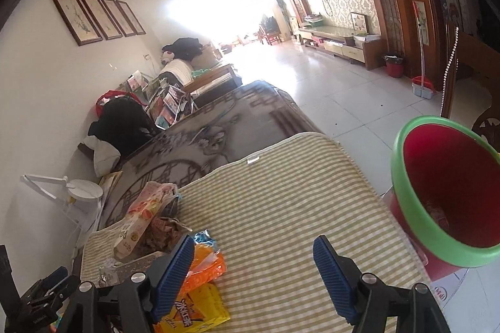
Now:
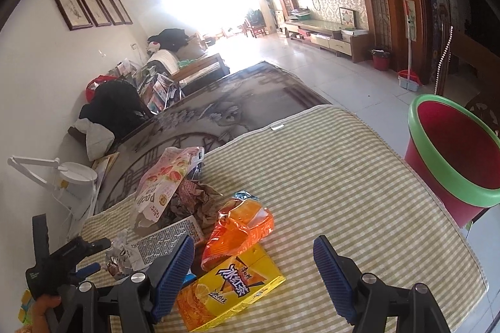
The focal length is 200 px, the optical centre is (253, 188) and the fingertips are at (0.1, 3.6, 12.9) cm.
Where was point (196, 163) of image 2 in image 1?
[170, 199]
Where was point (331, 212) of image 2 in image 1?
[284, 261]
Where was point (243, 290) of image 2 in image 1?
[188, 322]
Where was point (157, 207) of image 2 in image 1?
[129, 243]
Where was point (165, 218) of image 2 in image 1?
[144, 247]
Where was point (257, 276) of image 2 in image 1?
[199, 313]
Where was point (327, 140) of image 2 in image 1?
[299, 176]
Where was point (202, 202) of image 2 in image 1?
[171, 237]
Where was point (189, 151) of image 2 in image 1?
[163, 188]
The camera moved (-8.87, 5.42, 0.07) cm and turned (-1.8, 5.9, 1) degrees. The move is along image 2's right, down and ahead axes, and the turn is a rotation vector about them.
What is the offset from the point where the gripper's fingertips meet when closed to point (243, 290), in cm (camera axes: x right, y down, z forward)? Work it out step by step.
In image 1: (188, 322)
Lens distortion: too large to triangulate
Depth by eye ~ 19.6 cm
Right of the camera ~ -1.1 cm
Down from the camera ~ 11.0 cm
From the fingertips = (right, down, depth) - fingertips = (-1.1, 11.0, 19.6) - (0.1, 3.6, 12.9) = (-1.2, 7.4, 6.7) cm
Would the fingertips close on that exact spot? no
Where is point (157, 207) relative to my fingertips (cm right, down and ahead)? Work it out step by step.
In image 1: (129, 243)
Lens distortion: too large to triangulate
Depth by eye ~ 23.2 cm
Right of the camera ~ -12.2 cm
Down from the camera ~ 2.5 cm
From the fingertips = (right, down, depth) - fingertips = (-12.2, 2.5, 23.2) - (0.1, 3.6, 12.9) = (-12.3, -1.1, 10.3) cm
Would the fingertips close on that exact spot? no
